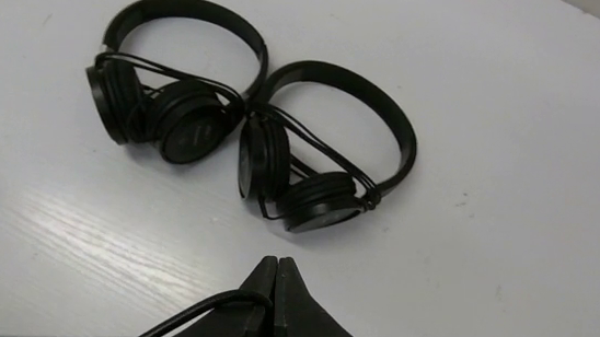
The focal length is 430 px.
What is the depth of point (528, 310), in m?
0.39
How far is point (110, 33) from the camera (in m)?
0.38
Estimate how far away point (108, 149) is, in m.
0.38
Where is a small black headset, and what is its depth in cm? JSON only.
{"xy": [322, 200], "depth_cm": 32.5}
